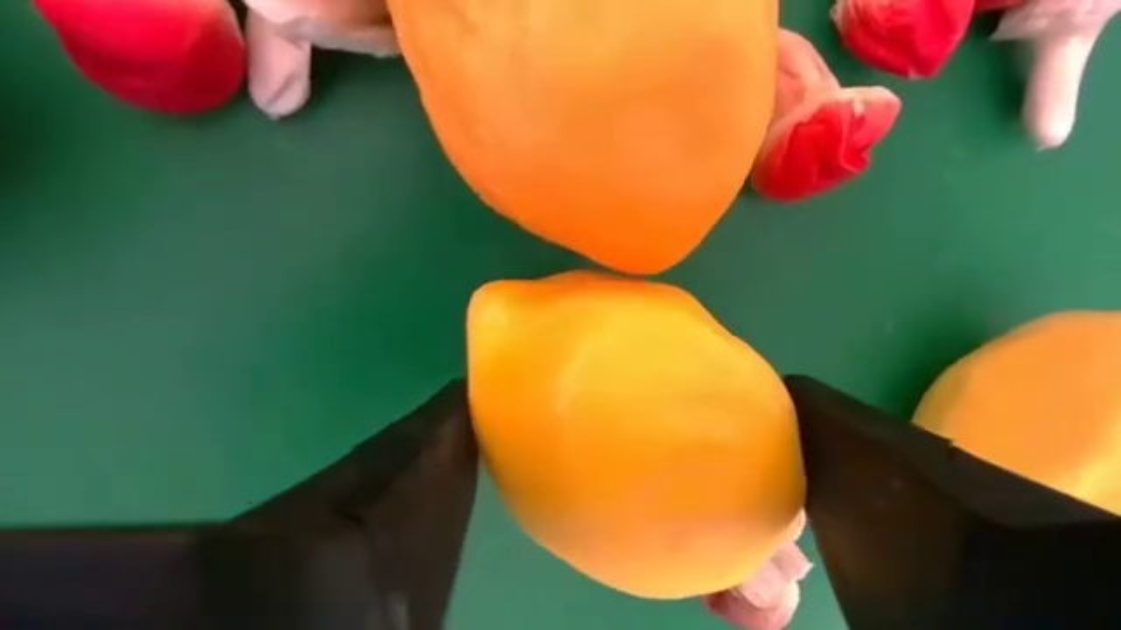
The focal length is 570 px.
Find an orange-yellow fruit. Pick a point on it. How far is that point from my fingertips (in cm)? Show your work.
Where the fingertips would meet: at (614, 414), depth: about 10.9 cm
Orange-yellow fruit: at (633, 408), depth: about 8.4 cm
Ahead = object depth - fingertip depth = 8.4 - 10.9 = -2.5 cm
Right of the fingertips: about 0.0 cm
Down from the fingertips: about -0.5 cm
Straight-line distance = sqrt(ahead^2 + right^2 + down^2) = sqrt((-2.5)^2 + 0.0^2 + (-0.5)^2) = 2.5 cm
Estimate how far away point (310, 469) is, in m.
0.14
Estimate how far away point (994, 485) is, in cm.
6.4
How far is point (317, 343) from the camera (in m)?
0.13
